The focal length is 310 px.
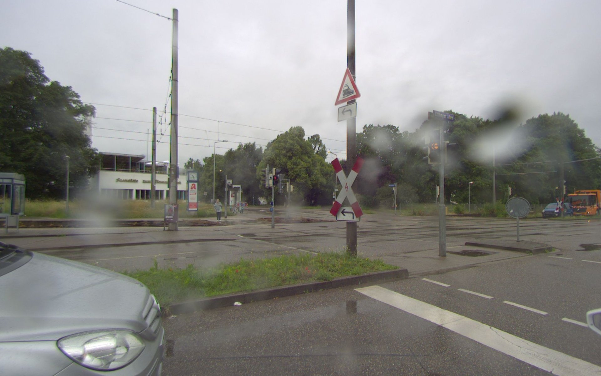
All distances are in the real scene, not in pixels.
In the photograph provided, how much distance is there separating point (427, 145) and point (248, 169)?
70287 millimetres

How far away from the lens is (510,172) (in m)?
54.9

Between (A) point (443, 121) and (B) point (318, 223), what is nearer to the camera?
(B) point (318, 223)

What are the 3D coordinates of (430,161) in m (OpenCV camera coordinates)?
(3.46, -0.75, 8.35)

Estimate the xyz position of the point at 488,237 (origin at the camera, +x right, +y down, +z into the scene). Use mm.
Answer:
(6191, 1512, 10291)

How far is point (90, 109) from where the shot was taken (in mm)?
50012

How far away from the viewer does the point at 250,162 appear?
79.7m

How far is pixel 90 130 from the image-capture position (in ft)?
207

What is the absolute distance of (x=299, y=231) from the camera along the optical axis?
671 centimetres

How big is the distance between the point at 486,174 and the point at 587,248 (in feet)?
158

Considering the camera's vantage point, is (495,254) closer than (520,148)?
Yes

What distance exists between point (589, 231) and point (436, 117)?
11199mm

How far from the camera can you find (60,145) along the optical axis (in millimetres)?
39206

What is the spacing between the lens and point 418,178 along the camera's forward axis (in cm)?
5624

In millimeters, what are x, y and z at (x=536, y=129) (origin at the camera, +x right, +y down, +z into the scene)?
(53556, -13332, 70509)

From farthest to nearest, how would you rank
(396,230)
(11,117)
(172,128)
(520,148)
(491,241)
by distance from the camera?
(520,148)
(11,117)
(172,128)
(491,241)
(396,230)

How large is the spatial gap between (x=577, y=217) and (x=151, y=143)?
141 ft

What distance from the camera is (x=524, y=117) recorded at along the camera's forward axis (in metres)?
74.5

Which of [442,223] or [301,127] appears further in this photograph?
[301,127]

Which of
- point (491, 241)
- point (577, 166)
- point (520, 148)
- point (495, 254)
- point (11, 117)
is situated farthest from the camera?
point (577, 166)

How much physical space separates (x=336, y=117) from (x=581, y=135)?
289 ft

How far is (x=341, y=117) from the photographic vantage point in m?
7.07

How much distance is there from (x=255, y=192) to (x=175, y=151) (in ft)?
205
